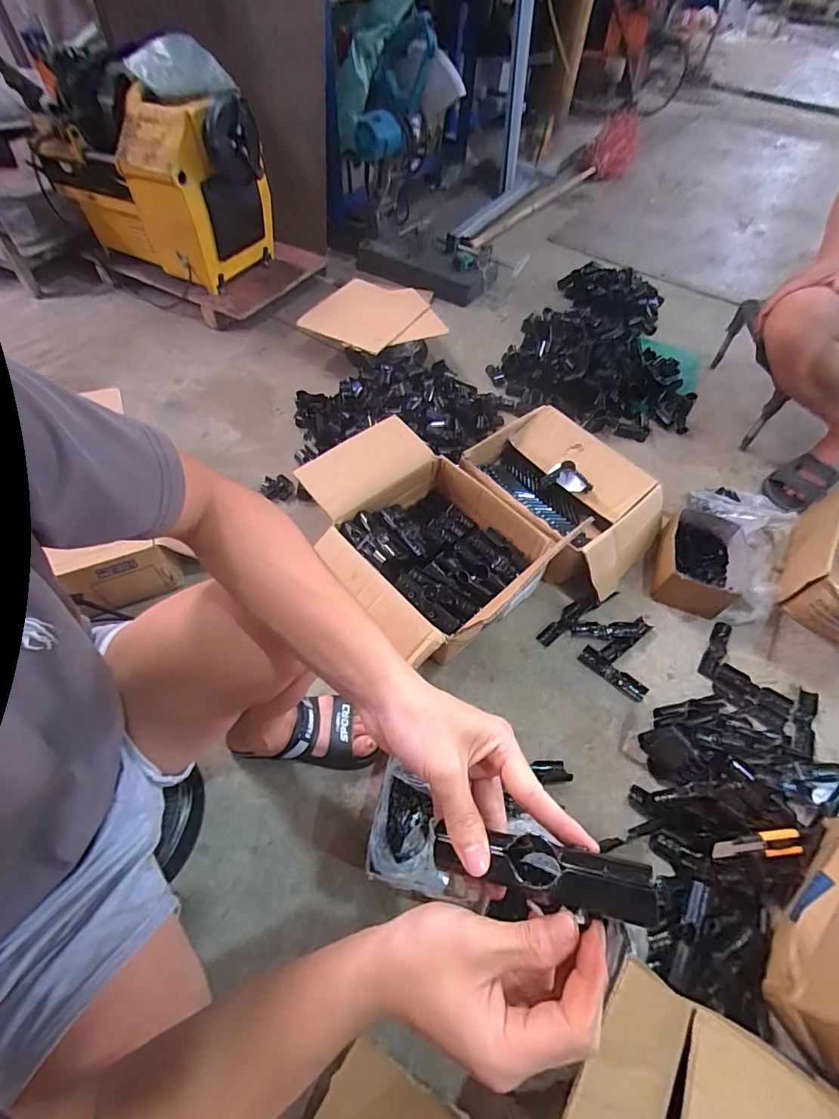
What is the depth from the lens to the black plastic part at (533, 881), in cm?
28.1
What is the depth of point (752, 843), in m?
0.66
